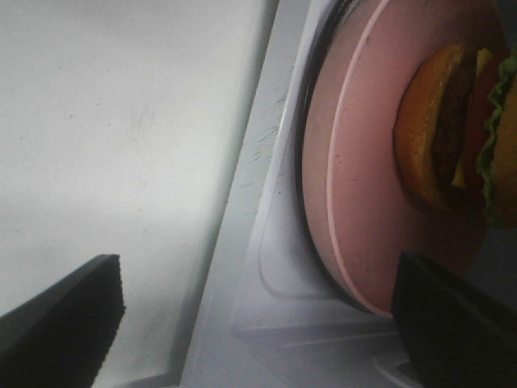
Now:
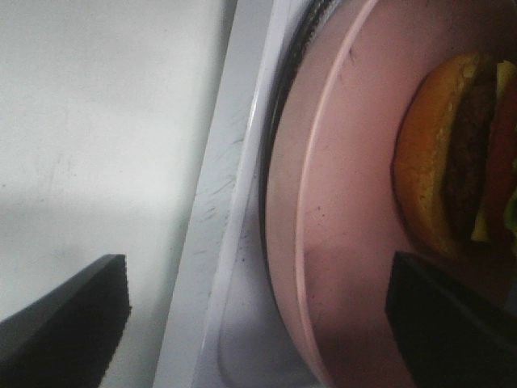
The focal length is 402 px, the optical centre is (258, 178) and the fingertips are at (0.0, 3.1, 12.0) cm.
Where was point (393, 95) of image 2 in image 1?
[398, 70]
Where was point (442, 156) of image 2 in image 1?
[432, 121]
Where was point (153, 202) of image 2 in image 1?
[210, 149]
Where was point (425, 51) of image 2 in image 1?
[424, 39]
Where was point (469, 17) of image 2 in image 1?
[459, 14]
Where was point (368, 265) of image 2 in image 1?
[373, 206]
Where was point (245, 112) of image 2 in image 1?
[286, 79]
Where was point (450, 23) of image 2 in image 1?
[444, 19]
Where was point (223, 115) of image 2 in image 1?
[267, 83]
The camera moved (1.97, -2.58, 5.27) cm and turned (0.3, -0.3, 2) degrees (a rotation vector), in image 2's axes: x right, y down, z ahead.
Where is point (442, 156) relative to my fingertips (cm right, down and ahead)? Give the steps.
Match in image 1: (432, 121)
Lens distortion: small
Corrected for the turn = (432, 121) rotated by (-0.3, 0.3, -2) degrees = (432, 117)
Disparity in y = 117 − 156 = -39 px
Pixels from centre = 117 − 178 = -61 px
Depth = (focal length × move down − pixels from centre × move ahead) / disparity = (402 × (-2.58) − (-61) × 5.27) / (-39) = (-1037.16 − (-321.47)) / (-39) = -715.69 / (-39) = 18.4 cm
Right of the camera = (x − centre x) × depth / focal length = (442 − 258) × 18.4 / 402 = 8.4 cm
Down from the camera = (y − centre y) × depth / focal length = (156 − 178) × 18.4 / 402 = -1.0 cm
Offset = (right, down, depth) − fingertips = (8.4, -1.0, 18.4) − (0.0, 3.1, 12.0) = (8.4, -4.1, 6.4) cm
Between the fingers? no
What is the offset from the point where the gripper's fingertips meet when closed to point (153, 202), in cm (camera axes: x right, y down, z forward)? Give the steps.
Match in image 1: (210, 149)
Lens distortion: small
Corrected for the turn = (210, 149) rotated by (-0.3, 0.3, -2) degrees = (211, 153)
Disparity in x = 211 − 153 = 58 px
Pixels from centre = 211 − 258 = -47 px
Depth = (focal length × move right − pixels from centre × move ahead) / disparity = (402 × 1.97 − (-47) × 5.27) / 58 = (791.94 − (-247.69)) / 58 = 1039.63 / 58 = 17.9 cm
Right of the camera = (x − centre x) × depth / focal length = (153 − 258) × 17.9 / 402 = -4.7 cm
Down from the camera = (y − centre y) × depth / focal length = (202 − 178) × 17.9 / 402 = 1.1 cm
Offset = (right, down, depth) − fingertips = (-4.7, 1.1, 17.9) − (0.0, 3.1, 12.0) = (-4.7, -2.0, 5.9) cm
Between the fingers? no
